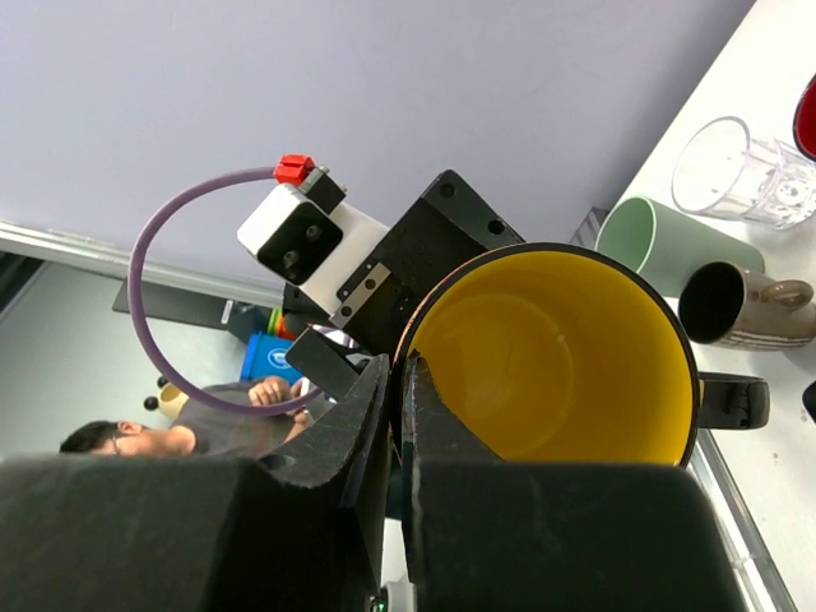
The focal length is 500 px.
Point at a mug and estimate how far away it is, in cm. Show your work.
Position in the image: (723, 293)
Opposite edges: (743, 349), (752, 271)
Size in the image = √((752 − 743)² + (349 − 271)²) = 79 px
Real size ≈ 6.0 cm
Distance = focal length × real size ÷ size in the image = 500 × 6.0 ÷ 79 = 38.0 cm
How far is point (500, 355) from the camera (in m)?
0.188
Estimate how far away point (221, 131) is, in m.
0.672
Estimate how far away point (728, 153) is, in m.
0.419
